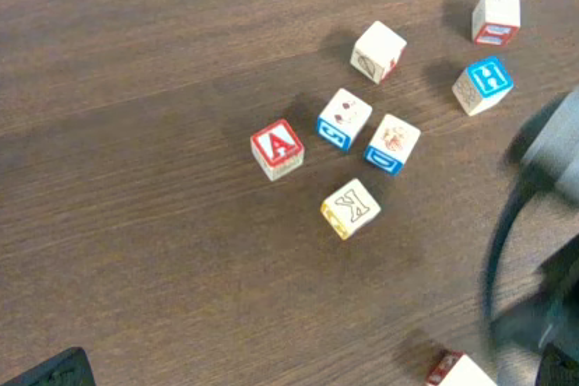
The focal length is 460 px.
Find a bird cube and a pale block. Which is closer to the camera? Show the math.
Bird cube: at (381, 44), depth ≈ 36.9 cm
Pale block: at (350, 209), depth ≈ 32.9 cm
Compare the depths: 32.9 < 36.9
Answer: pale block
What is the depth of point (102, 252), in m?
0.34
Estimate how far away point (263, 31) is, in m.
0.40
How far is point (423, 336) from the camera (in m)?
0.34
